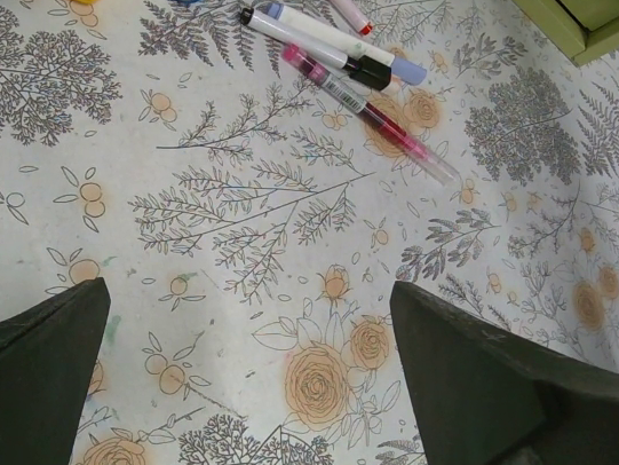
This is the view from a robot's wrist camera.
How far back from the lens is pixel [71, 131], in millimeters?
Its depth is about 215 mm.
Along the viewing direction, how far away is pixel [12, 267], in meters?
Its depth is about 0.188 m.
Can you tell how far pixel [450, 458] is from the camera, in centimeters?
Roughly 10.9 cm.
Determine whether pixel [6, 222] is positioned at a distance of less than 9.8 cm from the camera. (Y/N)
N.
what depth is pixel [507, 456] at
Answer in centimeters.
About 8.6 cm from the camera.
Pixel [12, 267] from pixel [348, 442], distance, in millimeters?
I get 183 mm.
